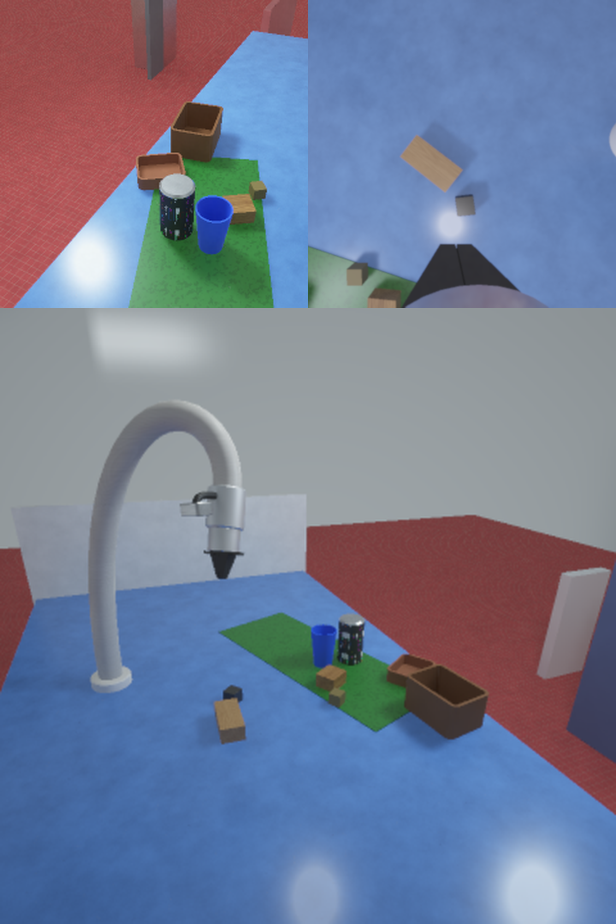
Q: quick q: the cube near (x=357, y=274) under 60 centimeters from the cam?
A: yes
Q: Estimate the camera's range to the block near (x=431, y=163). Give it in centimetres. Digits only.
A: 39.0
Q: Let me know the depth of the surface at (x=338, y=150). Give it in centimetres. Digits only.
A: 42.5
Q: Give me the depth of the surface at (x=510, y=44). Give it in centimetres. Digits only.
A: 43.7
Q: Estimate the true distance between the cube near (x=357, y=274) and the block near (x=431, y=163). Give it in centimetres. Digits only.
A: 23.5
Q: The surface at (x=599, y=207) is how far from the camera in centimetres? Digits only.
A: 42.2
